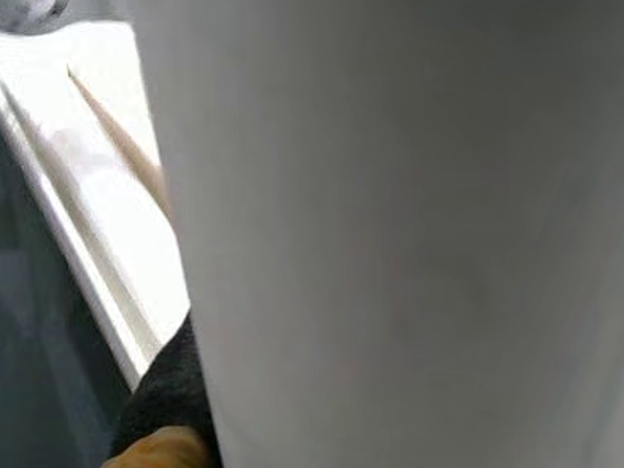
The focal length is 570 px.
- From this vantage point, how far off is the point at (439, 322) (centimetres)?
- 5.0 centimetres.
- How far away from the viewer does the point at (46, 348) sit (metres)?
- 0.221 metres.
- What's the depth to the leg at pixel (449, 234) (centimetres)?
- 4.6 centimetres.
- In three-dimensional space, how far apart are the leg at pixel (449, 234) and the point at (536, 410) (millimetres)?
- 21 millimetres.
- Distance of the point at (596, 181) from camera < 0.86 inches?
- Nope.
